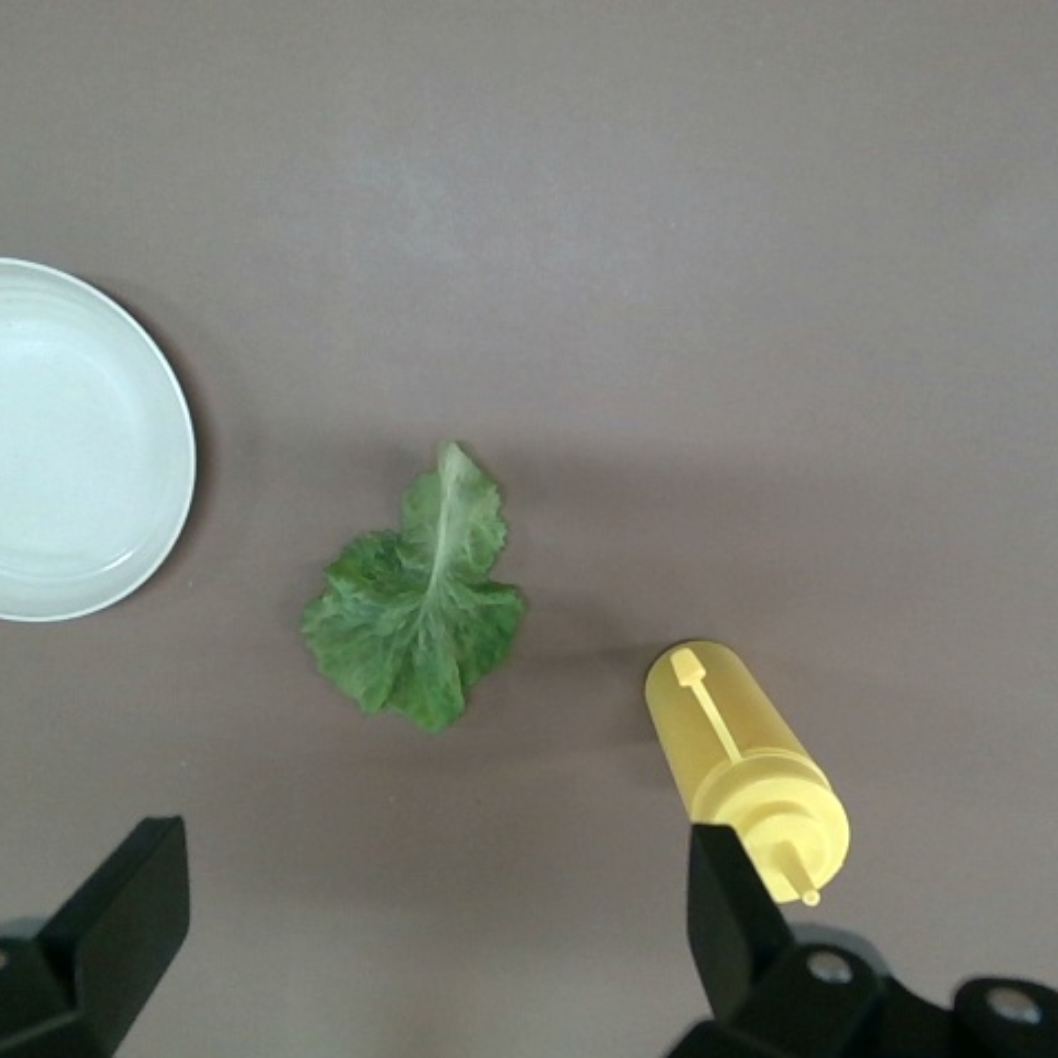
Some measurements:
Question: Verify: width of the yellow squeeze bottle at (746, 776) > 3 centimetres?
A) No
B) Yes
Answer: B

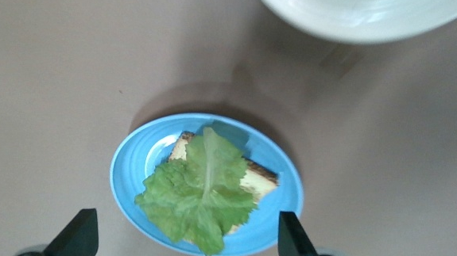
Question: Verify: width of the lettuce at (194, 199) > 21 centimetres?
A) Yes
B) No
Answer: B

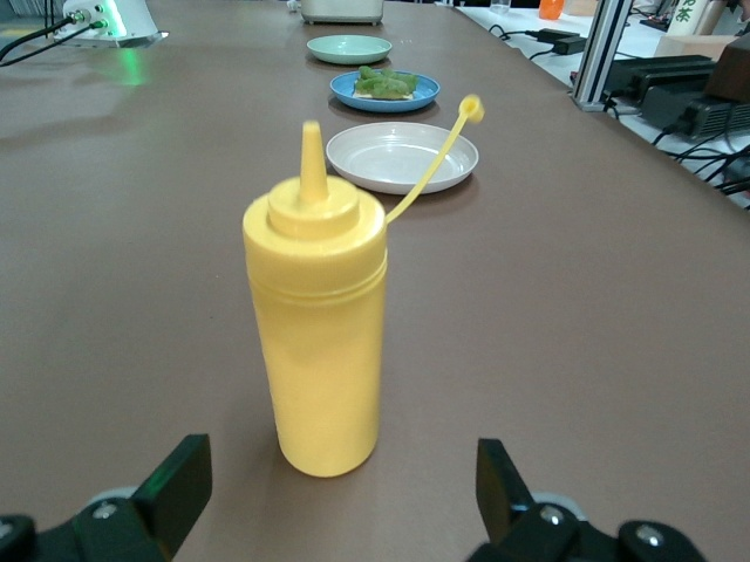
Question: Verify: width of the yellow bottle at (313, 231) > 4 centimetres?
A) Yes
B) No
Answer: A

